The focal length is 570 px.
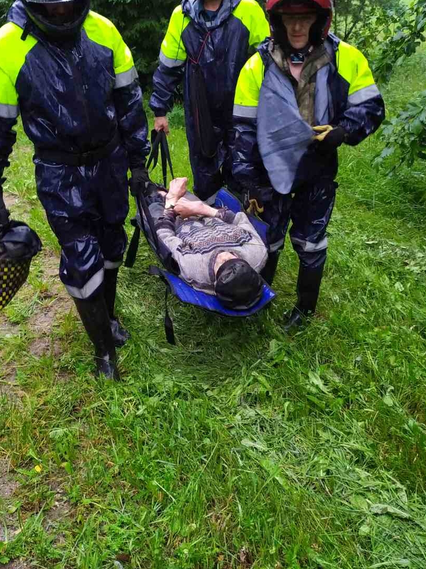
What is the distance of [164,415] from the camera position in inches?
121

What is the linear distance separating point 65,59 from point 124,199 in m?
0.86

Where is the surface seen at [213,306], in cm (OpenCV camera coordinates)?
(0, 12, 320)

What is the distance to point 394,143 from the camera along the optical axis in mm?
4419

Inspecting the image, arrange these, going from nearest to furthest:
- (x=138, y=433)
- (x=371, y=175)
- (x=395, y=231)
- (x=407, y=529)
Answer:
(x=407, y=529) → (x=138, y=433) → (x=395, y=231) → (x=371, y=175)

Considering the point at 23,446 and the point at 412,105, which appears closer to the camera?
the point at 23,446

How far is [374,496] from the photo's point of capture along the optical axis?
8.60ft

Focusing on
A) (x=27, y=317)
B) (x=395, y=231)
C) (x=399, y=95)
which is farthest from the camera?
(x=399, y=95)

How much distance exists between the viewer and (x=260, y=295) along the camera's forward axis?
10.5ft

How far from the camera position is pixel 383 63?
15.0 ft

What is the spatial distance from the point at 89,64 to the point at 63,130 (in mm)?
344

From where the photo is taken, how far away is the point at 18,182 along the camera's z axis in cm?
608

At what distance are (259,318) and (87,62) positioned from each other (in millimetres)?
1949

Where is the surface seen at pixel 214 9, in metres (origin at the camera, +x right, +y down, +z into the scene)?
(0.01, -1.86, 3.79)

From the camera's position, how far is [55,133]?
2774mm

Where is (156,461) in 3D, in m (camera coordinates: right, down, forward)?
(-0.28, 0.86, 2.78)

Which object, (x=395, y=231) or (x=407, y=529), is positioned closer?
(x=407, y=529)

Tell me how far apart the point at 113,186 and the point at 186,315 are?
125 centimetres

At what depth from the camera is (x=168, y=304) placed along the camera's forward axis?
13.4ft

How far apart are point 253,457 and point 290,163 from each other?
1.60 meters

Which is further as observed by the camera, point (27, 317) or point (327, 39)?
point (27, 317)

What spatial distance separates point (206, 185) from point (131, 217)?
3.16 feet

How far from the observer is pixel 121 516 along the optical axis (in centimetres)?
250
